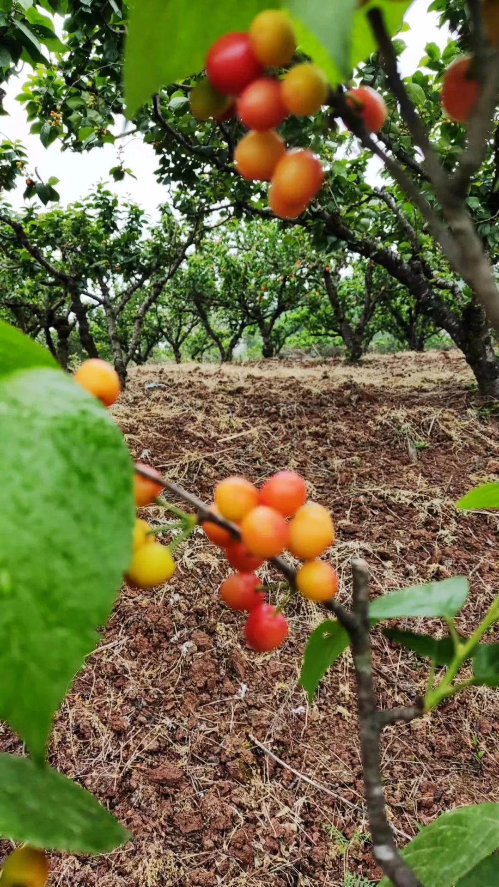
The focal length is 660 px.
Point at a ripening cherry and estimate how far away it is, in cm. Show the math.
Position in the image: (459, 89)
Endpoints: (458, 122), (461, 57)
Apparent span = sqrt((461 - 458)**2 + (122 - 57)**2) = 65 px
True span ~ 2.2 cm
Distance from the camera = focal length * true span / apparent span = 660 * 2.2 / 65 = 22.3 cm
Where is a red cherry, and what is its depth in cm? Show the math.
Position in the image: (232, 63)
Endpoints: (228, 95), (235, 31)
Apparent span = sqrt((235 - 228)**2 + (95 - 31)**2) = 64 px
True span ~ 2.0 cm
Distance from the camera = focal length * true span / apparent span = 660 * 2.0 / 64 = 20.6 cm
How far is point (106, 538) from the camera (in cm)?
15.6
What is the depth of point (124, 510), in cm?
15.9
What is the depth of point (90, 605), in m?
0.15
